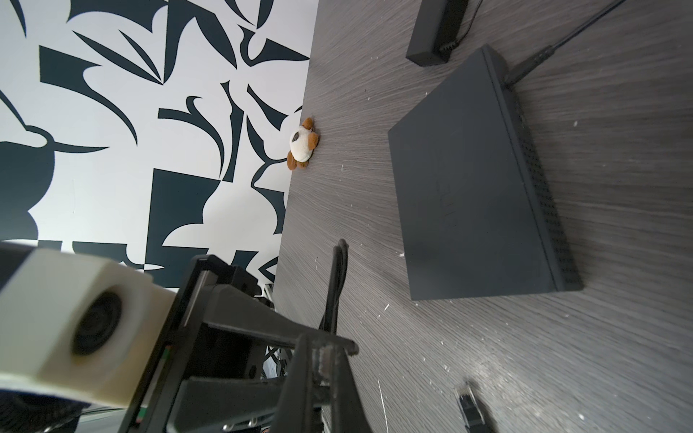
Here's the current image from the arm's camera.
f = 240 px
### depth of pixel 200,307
approx. 5.1 inches

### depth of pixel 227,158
approx. 23.6 inches

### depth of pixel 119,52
approx. 18.6 inches

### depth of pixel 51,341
approx. 2.6 inches

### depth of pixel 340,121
approx. 15.9 inches

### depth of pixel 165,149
approx. 21.2 inches

